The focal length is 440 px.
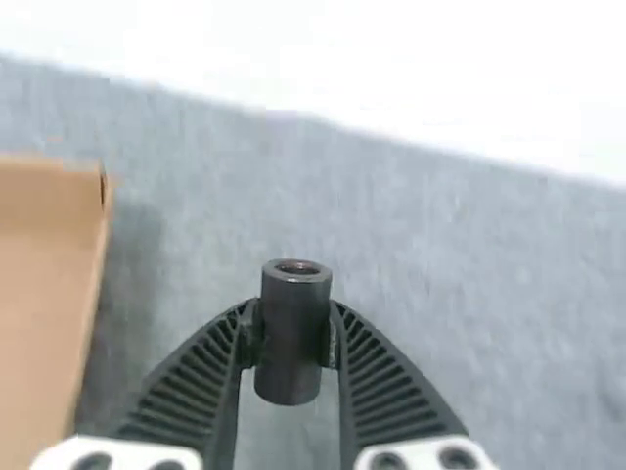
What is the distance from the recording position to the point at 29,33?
0.312 metres

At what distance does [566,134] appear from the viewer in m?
0.419

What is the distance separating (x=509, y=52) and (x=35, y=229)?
359mm

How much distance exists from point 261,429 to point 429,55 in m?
0.304

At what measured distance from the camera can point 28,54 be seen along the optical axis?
323mm

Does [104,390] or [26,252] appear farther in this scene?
[26,252]

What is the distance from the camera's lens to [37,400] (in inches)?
6.97

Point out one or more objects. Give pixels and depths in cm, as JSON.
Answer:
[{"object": "cardboard box", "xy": [49, 275], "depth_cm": 21.7}]

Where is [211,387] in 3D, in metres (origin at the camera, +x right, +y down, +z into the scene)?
(-0.023, 0.031, 0.090)

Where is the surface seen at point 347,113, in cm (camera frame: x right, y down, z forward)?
(2.2, -10.6, 38.2)

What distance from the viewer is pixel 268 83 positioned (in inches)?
14.08

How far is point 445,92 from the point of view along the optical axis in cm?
37.9

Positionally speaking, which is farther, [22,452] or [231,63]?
[231,63]

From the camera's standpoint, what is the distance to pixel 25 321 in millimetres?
199

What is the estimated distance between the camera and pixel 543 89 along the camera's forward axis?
386 mm

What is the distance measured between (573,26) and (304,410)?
35.5cm

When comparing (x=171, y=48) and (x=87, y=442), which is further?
(x=171, y=48)

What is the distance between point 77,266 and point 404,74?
0.280 metres
